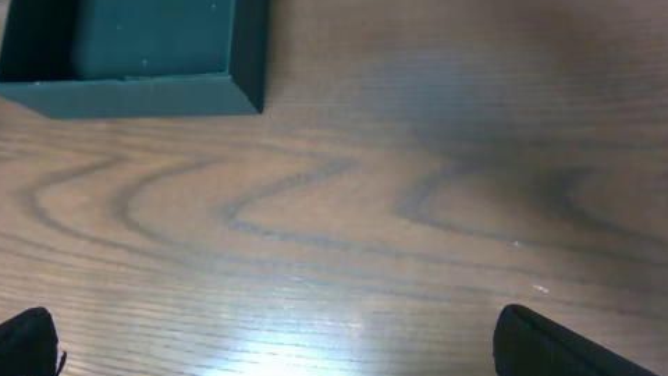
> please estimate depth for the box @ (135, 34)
418 millimeters.
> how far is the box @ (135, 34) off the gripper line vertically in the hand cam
19 millimeters up.
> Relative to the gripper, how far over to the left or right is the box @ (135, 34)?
126 millimeters left.
